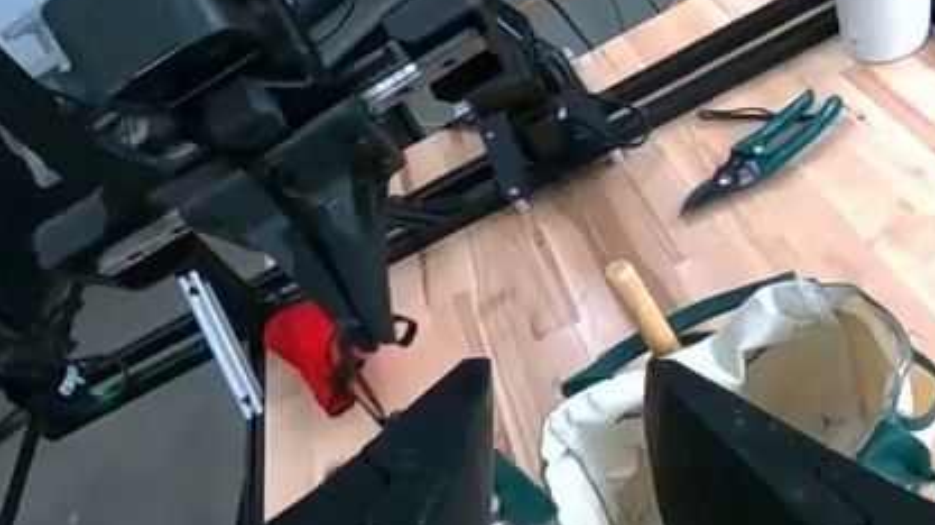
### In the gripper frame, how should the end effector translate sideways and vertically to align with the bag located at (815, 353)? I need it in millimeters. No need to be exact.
right 155mm / down 132mm

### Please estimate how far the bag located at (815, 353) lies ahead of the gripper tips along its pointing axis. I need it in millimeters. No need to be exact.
259mm

